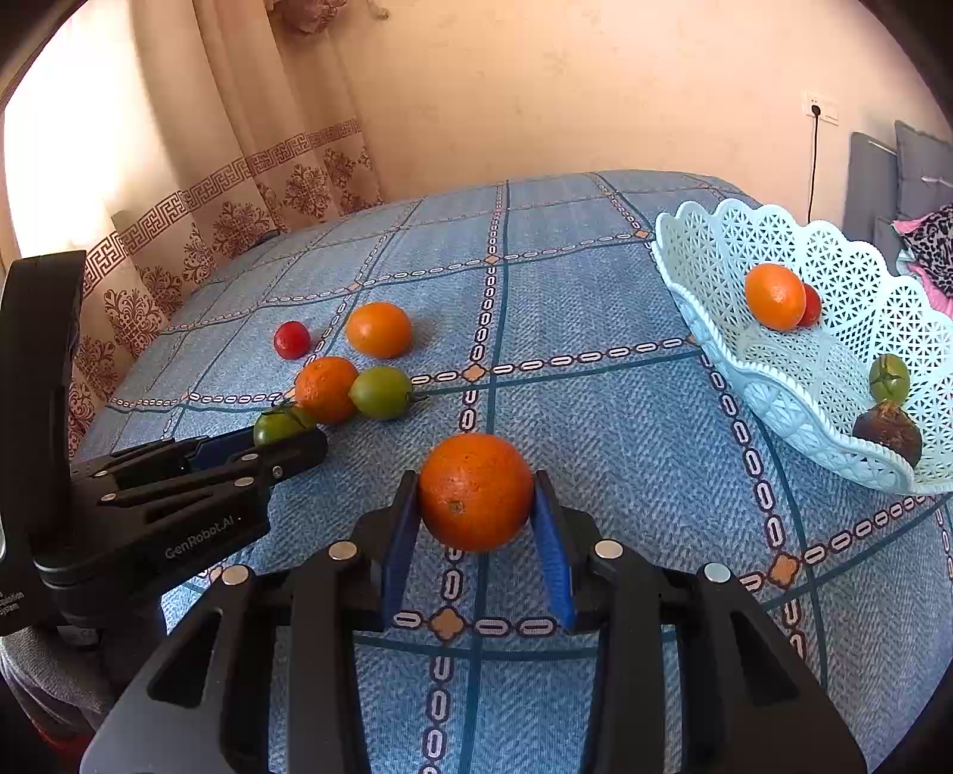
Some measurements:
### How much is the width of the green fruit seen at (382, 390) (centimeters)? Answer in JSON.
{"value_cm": 2.9}

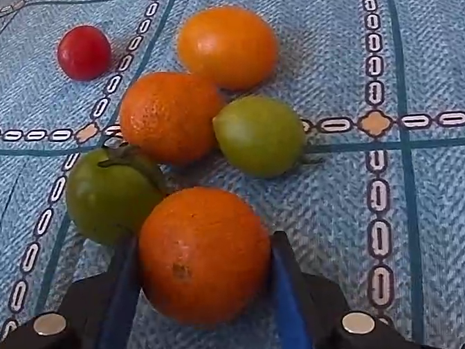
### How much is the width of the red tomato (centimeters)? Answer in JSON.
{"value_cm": 2.8}

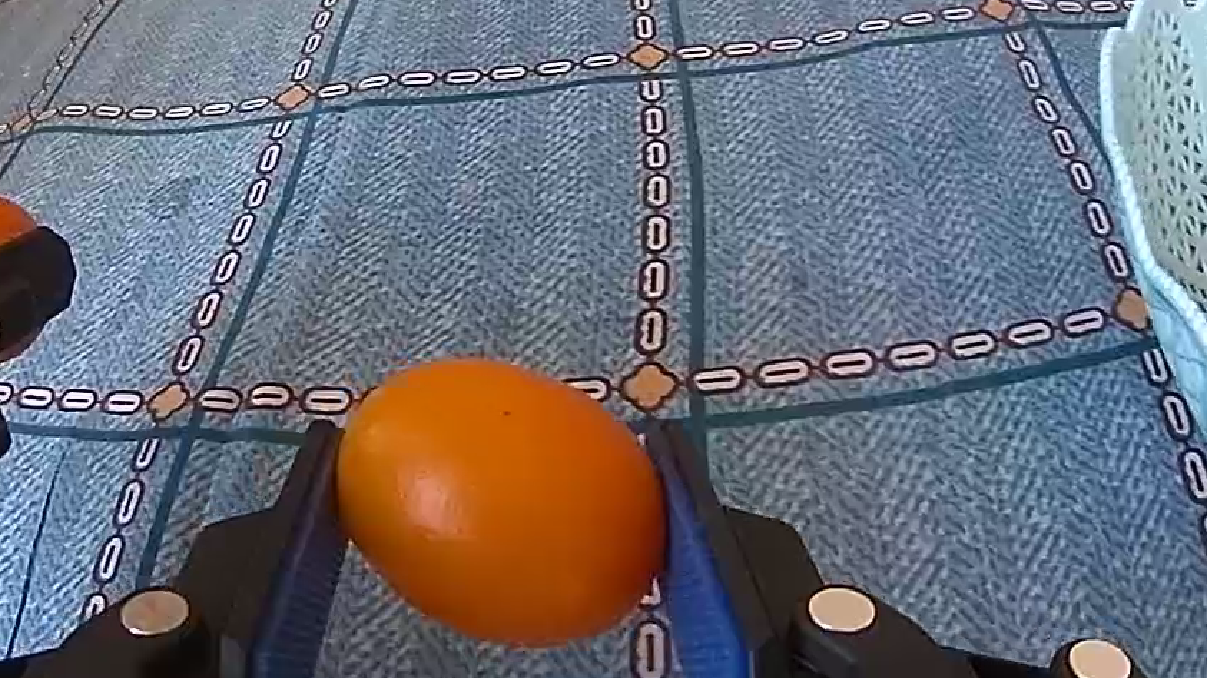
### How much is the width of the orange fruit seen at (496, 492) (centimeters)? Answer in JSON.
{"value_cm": 4.2}

